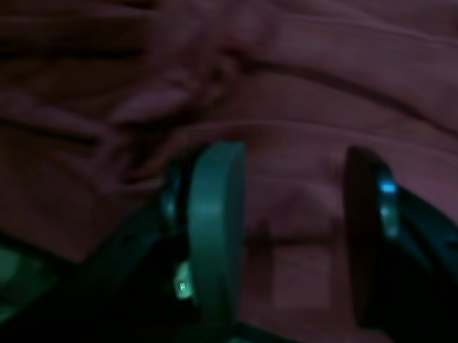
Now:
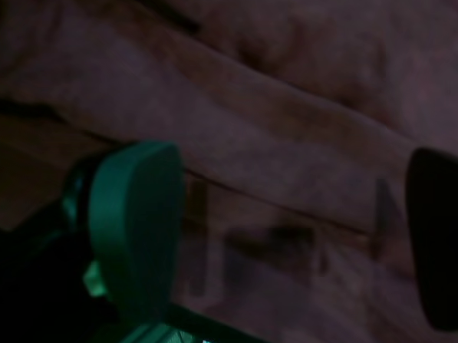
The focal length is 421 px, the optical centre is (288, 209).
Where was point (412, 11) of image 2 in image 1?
[447, 73]
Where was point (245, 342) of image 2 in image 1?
out of view
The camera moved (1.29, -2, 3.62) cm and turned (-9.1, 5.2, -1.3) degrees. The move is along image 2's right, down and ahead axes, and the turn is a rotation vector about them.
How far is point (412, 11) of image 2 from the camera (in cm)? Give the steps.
In image 1: (447, 73)
Lens distortion: small
Corrected for the turn = (447, 73) rotated by (9.1, -5.2, 1.3) degrees = (417, 4)
Shift in y = 4 - 11 = -7 px, too small to triangulate
Depth ≈ 14.9 cm
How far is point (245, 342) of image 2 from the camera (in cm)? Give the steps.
In image 1: out of view, so can't triangulate
Depth ≈ 18.5 cm
